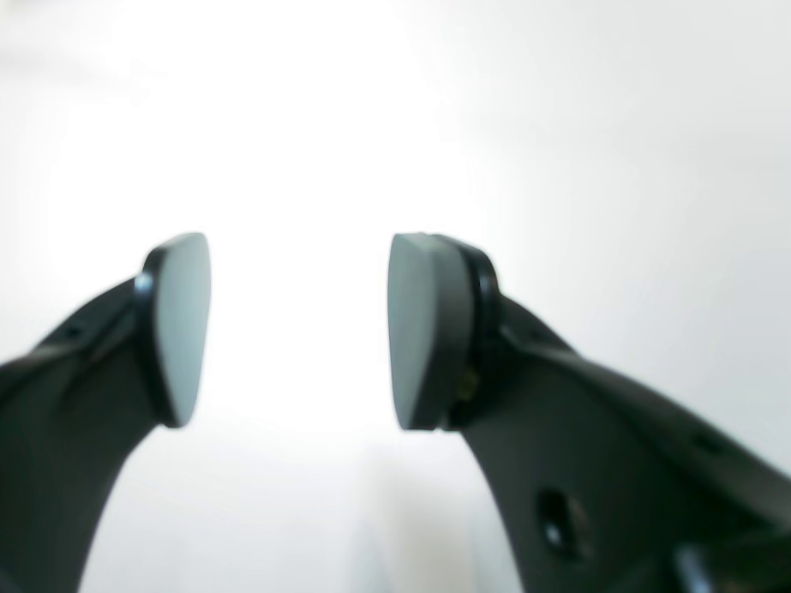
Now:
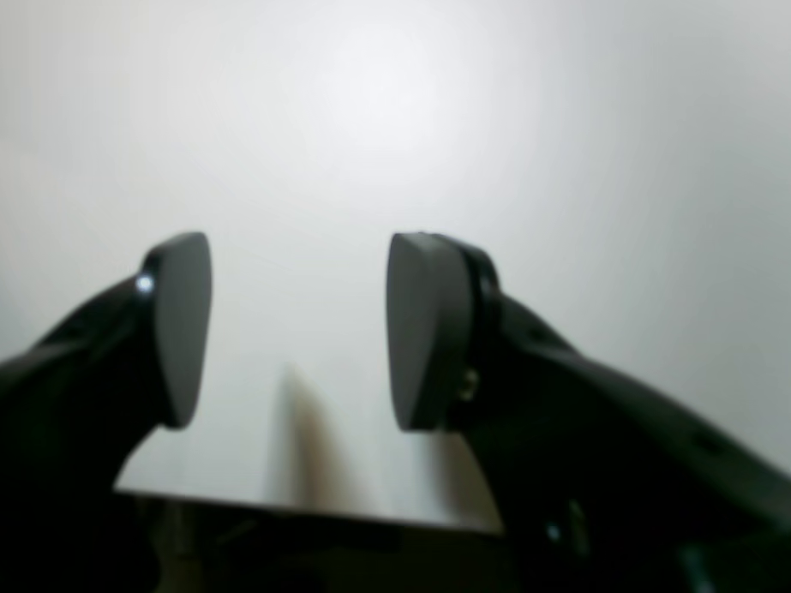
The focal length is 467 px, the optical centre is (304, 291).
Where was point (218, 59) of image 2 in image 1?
out of view
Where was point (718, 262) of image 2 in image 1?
out of view
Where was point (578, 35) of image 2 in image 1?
out of view
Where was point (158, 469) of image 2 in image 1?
out of view
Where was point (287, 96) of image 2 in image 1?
out of view
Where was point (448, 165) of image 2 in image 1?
out of view
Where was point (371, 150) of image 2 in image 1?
out of view
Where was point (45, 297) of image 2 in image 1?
out of view
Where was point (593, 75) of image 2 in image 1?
out of view
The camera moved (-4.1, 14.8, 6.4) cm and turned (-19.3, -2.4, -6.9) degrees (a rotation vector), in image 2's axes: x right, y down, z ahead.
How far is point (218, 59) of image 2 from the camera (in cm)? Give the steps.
Match in image 1: out of view, so can't triangulate
Depth by eye ≈ 17.9 cm
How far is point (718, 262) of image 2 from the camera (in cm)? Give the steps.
Match in image 1: out of view, so can't triangulate
Depth by eye ≈ 11.3 cm
